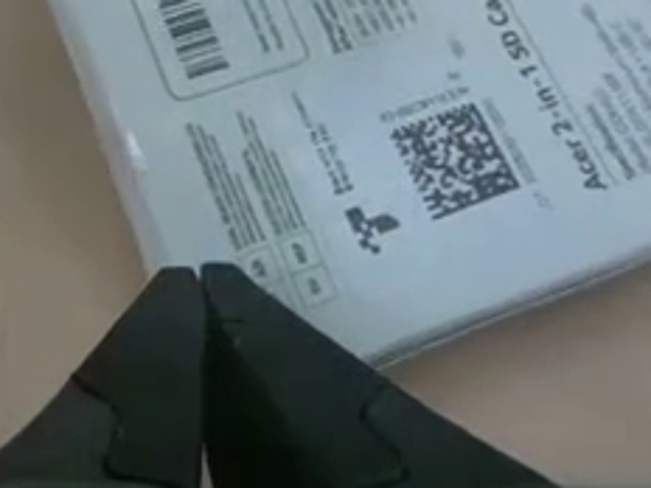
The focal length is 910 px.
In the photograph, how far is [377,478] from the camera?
0.064 m

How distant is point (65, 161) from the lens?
0.121 m

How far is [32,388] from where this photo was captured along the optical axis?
0.342ft

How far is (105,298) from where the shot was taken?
4.42 inches

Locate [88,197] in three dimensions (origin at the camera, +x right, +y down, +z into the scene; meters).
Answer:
(-0.031, -0.006, 0.119)

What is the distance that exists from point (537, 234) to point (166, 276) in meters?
0.049

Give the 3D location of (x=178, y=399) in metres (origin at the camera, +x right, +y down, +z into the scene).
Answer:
(-0.012, 0.012, 0.073)

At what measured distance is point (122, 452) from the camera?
0.063 m

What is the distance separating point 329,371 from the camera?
0.265ft

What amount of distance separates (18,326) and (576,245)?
2.78 inches

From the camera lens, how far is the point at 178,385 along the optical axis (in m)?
0.075

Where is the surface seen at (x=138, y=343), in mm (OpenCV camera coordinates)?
(-17, 9, 83)

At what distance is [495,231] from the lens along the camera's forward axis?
0.406 feet

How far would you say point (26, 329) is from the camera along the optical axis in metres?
0.108
